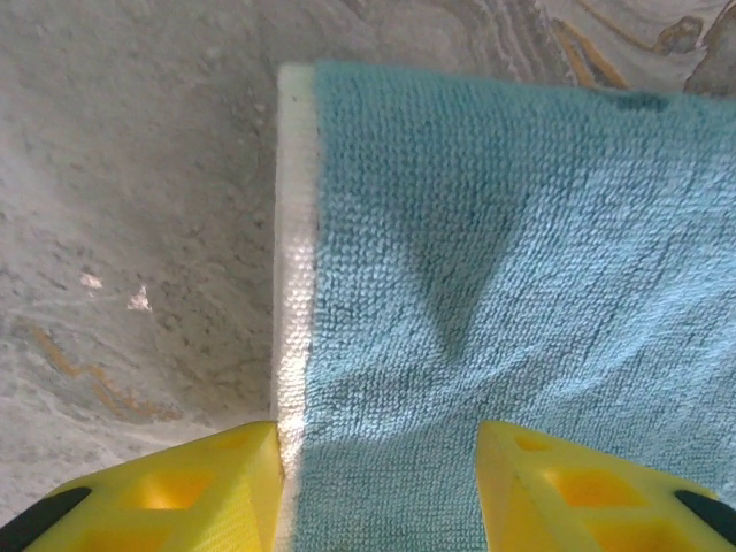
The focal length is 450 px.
Question: on the wrist cam picture how far up or down is the light blue towel at (527,244) from where the fingers aim
Options: 4.1 cm down | 4.1 cm up
Answer: 4.1 cm up

Question: lateral offset of the light blue towel at (527,244) from the gripper fingers?
Options: 2.7 cm to the right | 2.7 cm to the left
Answer: 2.7 cm to the right

Question: How far away along the pointing direction is the light blue towel at (527,244) from the gripper fingertips?
Answer: 1.1 cm

